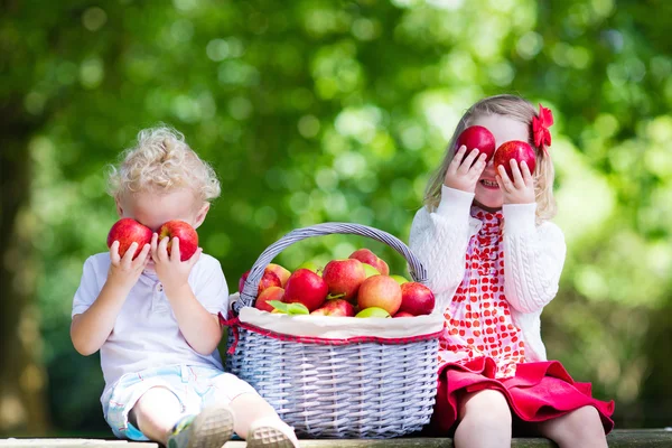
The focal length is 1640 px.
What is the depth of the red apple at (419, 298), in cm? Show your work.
Opposite edges: (401, 298), (434, 298)
Physical size ≈ 11.3 cm
Size in the image = 434 - 401 = 33 px
Depth = focal length * physical size / size in the image = 1640 * 11.3 / 33 = 561.6 cm
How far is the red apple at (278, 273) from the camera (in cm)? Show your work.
Opposite edges: (267, 264), (287, 281)
Physical size ≈ 9.5 cm
Size in the image = sqrt((287 - 267)^2 + (281 - 264)^2) = 26 px
Depth = focal length * physical size / size in the image = 1640 * 9.5 / 26 = 599.2 cm
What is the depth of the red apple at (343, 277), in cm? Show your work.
Opposite edges: (322, 276), (365, 276)
Physical size ≈ 15.0 cm
Size in the image = 365 - 322 = 43 px
Depth = focal length * physical size / size in the image = 1640 * 15.0 / 43 = 572.1 cm
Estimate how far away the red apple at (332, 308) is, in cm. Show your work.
Opposite edges: (311, 312), (354, 312)
Physical size ≈ 14.3 cm
Size in the image = 354 - 311 = 43 px
Depth = focal length * physical size / size in the image = 1640 * 14.3 / 43 = 545.4 cm
